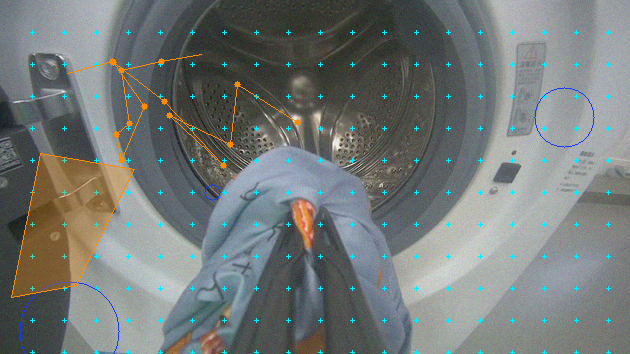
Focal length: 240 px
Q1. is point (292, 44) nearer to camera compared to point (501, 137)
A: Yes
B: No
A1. B

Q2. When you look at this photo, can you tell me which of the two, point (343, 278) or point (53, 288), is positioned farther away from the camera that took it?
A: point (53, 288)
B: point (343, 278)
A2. A

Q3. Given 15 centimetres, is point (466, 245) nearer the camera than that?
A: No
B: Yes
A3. A

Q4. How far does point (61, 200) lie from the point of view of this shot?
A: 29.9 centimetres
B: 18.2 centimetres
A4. B

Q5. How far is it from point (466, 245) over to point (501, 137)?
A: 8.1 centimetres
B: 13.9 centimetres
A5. B

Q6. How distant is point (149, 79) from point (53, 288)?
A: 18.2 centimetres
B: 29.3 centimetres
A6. A

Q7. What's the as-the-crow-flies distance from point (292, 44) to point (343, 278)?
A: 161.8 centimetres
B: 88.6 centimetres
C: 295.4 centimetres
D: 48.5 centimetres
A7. D

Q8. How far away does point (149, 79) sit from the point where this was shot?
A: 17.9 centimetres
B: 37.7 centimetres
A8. A

